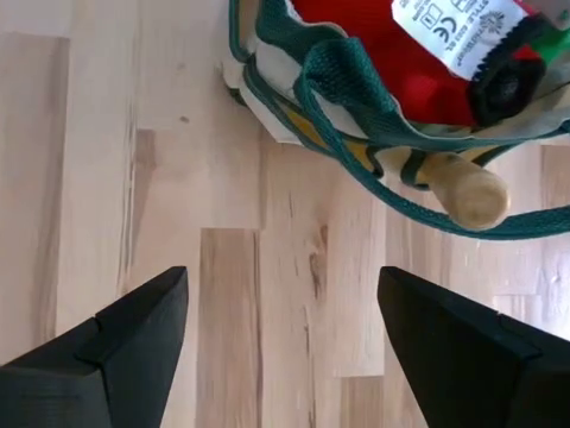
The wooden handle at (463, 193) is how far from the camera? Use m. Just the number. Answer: 0.112
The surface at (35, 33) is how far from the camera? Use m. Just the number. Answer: 0.232
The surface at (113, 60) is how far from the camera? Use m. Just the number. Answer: 0.244
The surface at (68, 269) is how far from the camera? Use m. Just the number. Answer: 0.232
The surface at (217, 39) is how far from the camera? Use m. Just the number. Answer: 0.262
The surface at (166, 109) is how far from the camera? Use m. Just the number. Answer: 0.252
